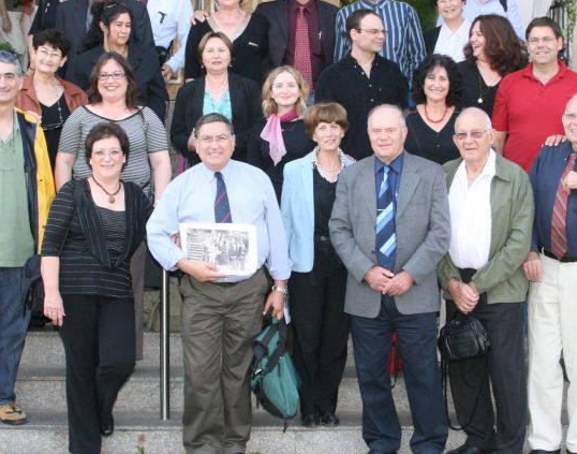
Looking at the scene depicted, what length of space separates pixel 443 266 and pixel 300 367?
0.96 metres

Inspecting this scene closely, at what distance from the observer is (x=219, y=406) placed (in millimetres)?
5353

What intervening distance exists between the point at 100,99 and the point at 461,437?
271cm

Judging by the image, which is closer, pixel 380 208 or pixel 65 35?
pixel 380 208

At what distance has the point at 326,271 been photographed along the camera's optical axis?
5614 millimetres

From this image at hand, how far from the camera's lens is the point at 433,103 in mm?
5929

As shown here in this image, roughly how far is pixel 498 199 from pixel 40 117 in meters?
2.63

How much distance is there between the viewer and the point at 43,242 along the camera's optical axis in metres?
5.18

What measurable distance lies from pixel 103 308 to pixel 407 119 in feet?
6.64

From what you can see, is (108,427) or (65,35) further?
(65,35)

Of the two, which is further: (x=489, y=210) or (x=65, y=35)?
(x=65, y=35)

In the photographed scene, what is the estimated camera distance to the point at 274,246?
539cm

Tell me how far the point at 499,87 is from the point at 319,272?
1.61 metres

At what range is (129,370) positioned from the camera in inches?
209

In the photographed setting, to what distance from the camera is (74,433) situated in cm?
538

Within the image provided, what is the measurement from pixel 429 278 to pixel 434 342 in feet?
1.08

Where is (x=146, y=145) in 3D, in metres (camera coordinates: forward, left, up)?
(5.91, 0.79, 0.46)

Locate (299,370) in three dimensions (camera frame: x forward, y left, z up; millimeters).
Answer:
(5738, -61, -774)

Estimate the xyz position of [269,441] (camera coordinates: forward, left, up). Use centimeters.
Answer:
(570, 10, -115)

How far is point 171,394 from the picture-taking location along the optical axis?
6.15 m

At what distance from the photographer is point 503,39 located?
20.7 ft
